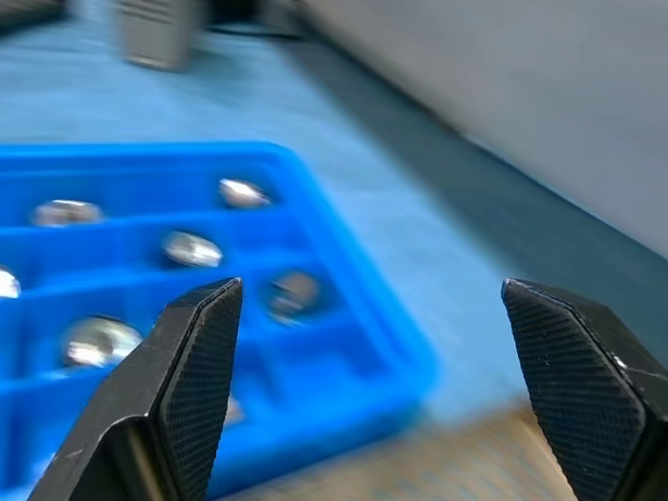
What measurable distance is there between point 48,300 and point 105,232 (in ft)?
0.185

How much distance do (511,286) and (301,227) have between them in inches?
8.12

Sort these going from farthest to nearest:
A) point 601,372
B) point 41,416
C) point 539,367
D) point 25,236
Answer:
point 25,236 → point 41,416 → point 539,367 → point 601,372

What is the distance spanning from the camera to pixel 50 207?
0.861ft

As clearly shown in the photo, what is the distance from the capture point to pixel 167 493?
6.3 centimetres

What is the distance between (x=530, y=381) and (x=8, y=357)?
223 millimetres

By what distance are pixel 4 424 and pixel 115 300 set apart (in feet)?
0.246

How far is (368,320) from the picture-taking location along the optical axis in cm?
23.1

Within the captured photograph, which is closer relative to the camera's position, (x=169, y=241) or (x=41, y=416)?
(x=41, y=416)

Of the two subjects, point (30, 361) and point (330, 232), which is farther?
point (330, 232)

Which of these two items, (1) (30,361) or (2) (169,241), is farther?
(2) (169,241)

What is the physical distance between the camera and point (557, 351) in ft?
0.271

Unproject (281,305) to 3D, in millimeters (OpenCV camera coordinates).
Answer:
(-30, 32, 247)

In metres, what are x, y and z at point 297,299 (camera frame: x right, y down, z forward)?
(-0.021, 0.029, 0.251)

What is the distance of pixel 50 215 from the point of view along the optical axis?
25.7 centimetres

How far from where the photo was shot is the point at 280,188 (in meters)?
0.326

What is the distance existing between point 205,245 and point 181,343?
0.203 m

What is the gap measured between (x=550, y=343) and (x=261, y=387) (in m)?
0.159

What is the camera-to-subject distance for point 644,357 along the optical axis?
2.67 inches

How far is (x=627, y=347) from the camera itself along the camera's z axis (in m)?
0.070

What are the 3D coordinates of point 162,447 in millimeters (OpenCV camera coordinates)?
(-24, 28, 60)

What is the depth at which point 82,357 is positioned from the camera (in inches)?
7.85

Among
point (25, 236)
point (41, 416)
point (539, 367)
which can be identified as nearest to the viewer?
point (539, 367)
